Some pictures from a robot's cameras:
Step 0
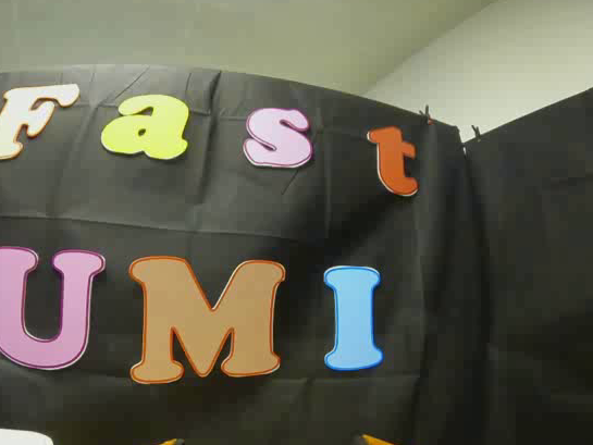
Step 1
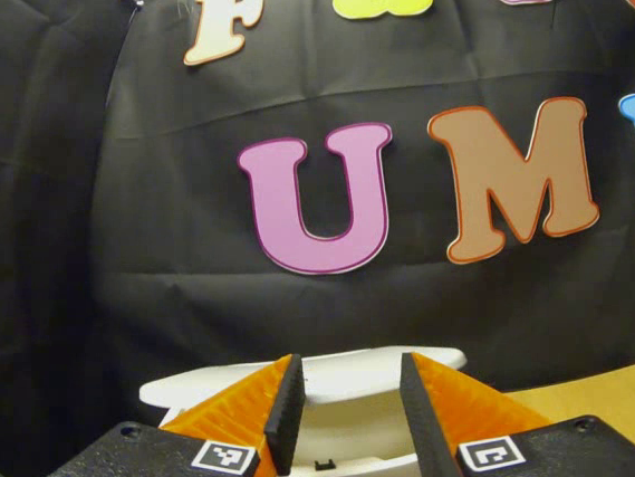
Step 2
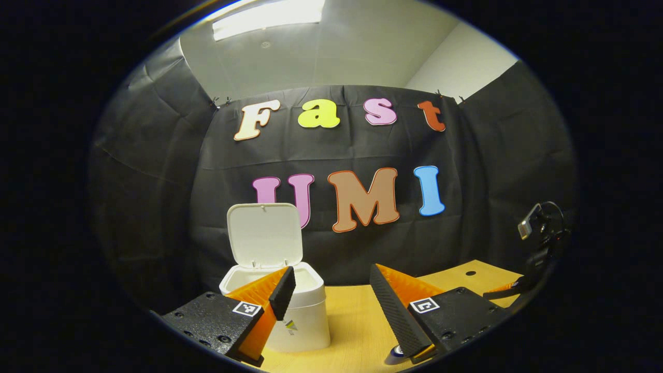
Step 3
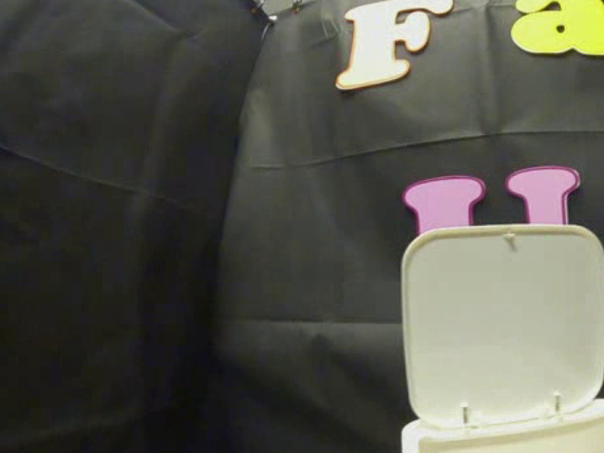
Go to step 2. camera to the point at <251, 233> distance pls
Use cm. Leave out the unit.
36.5

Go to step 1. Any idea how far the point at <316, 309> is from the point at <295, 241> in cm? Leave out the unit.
15.4

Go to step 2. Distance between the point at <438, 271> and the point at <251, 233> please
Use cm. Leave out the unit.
87.8

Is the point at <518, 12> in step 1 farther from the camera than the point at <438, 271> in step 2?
No.

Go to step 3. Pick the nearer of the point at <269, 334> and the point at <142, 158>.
point at <142, 158>

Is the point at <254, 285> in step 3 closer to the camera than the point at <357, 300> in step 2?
No.

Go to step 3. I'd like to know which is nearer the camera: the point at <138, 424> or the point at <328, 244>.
point at <138, 424>

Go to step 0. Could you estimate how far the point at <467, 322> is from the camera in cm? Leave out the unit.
74.4

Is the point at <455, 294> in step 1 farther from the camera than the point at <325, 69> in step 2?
No.

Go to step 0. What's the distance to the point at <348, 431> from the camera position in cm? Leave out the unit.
64.2

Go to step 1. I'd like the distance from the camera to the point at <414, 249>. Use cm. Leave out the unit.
60.7

